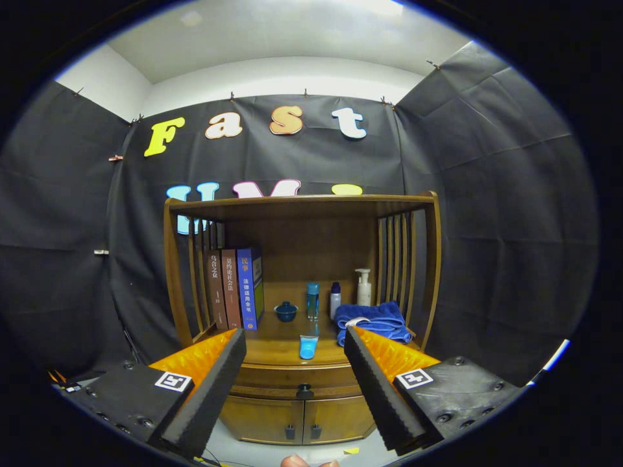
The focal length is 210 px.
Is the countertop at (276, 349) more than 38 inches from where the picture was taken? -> nope
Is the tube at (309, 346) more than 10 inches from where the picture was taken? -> yep
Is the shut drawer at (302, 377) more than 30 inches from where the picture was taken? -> nope
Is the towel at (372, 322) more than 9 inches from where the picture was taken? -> yep
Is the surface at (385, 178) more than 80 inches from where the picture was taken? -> nope
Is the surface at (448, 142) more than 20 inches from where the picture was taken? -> yep
